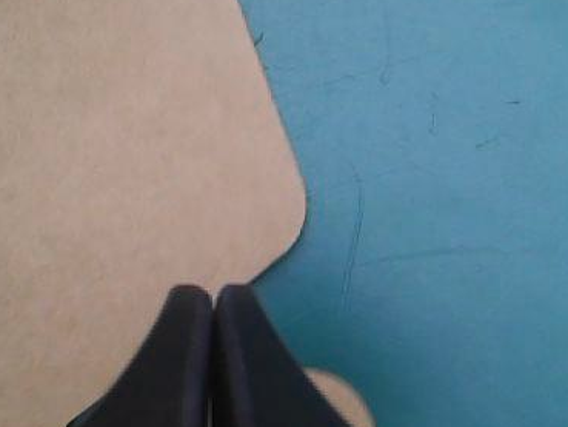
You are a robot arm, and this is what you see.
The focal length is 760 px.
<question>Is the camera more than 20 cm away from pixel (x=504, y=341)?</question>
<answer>Yep</answer>
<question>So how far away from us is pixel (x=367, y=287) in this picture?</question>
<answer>Close to 25.4 cm.</answer>
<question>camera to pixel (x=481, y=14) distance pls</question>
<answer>About 26.0 cm.</answer>
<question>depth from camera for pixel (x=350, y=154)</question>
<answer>25.7 cm from the camera.</answer>
